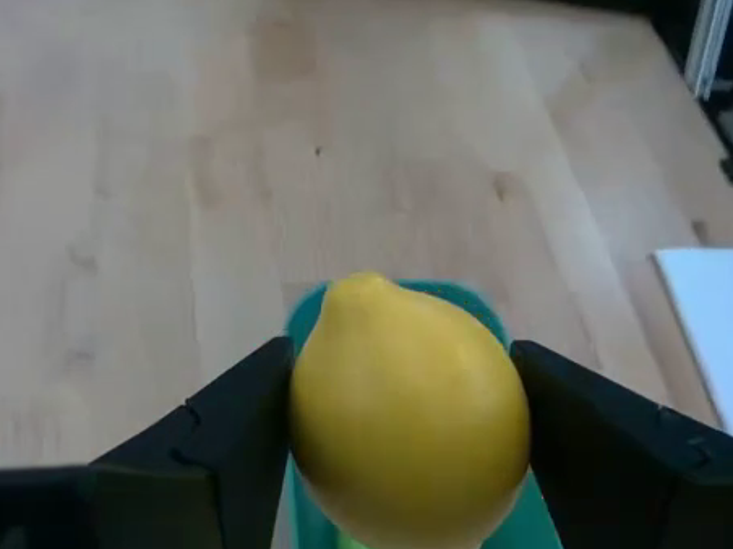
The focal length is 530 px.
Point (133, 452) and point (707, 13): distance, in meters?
0.609 meters.
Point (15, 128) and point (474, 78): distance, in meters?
0.314 meters.
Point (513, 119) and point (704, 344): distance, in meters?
0.209 meters.
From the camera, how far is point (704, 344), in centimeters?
35.1 centimeters.
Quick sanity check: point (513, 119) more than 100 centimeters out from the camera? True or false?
False.
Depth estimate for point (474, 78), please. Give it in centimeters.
41.3 centimeters.
